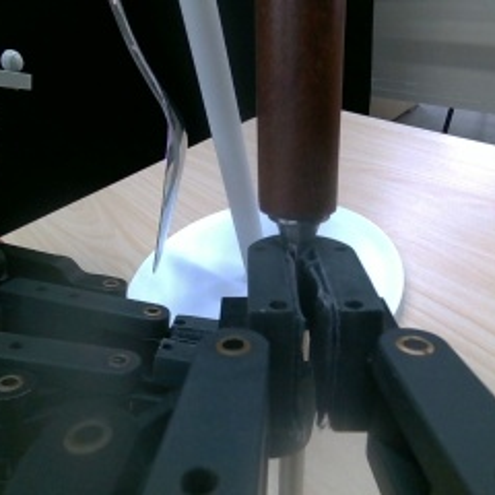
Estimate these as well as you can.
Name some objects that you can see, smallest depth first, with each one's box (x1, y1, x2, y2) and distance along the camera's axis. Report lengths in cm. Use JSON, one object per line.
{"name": "white plastic stick", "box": [179, 0, 262, 266], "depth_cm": 30.3}
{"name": "white plate", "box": [128, 208, 404, 320], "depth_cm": 36.0}

